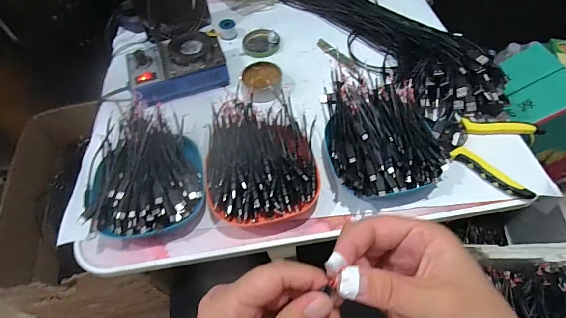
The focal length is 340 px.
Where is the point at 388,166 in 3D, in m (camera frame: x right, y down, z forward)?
(0.126, 0.009, 0.410)

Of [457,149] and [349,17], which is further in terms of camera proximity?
[349,17]

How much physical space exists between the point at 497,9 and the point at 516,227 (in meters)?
0.583

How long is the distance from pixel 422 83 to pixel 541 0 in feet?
2.334

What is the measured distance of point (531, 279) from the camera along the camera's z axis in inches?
22.82

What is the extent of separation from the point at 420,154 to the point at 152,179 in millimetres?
321

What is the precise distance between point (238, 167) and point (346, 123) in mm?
151

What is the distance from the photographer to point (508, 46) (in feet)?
3.214

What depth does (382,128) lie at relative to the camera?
0.435m

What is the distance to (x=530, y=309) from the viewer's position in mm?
550

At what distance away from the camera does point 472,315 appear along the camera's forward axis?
0.189 meters

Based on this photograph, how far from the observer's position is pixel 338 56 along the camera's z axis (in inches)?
23.09

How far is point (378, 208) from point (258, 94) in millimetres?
239

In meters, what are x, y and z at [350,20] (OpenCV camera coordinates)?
(0.121, -0.248, 0.615)

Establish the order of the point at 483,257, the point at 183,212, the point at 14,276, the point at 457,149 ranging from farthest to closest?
1. the point at 14,276
2. the point at 483,257
3. the point at 457,149
4. the point at 183,212

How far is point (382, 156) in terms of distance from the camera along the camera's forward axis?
0.415m

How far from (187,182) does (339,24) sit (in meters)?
0.398

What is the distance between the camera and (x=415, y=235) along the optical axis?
217mm

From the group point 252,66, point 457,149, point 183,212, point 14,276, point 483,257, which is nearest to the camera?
point 183,212

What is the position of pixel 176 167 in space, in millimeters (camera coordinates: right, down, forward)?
(-133, 10, 429)

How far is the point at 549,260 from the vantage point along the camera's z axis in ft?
1.932

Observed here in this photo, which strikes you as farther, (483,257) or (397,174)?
(483,257)
